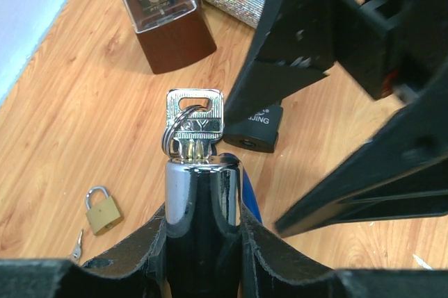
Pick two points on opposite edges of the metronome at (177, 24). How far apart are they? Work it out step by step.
Real span ≈ 8.5 cm
Endpoints: (137, 40), (204, 15)
Span in the image = √((204 - 137)² + (40 - 15)²) = 72 px
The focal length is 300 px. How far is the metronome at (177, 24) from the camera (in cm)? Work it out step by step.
Depth = focal length · real span / span in the image = 300 · 8.5 / 72 = 35.4 cm
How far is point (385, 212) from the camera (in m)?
0.141
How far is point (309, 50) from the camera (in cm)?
16.7
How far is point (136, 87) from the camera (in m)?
0.412
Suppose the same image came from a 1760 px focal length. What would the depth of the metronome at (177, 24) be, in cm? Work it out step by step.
Depth = focal length · real span / span in the image = 1760 · 8.5 / 72 = 207.8 cm
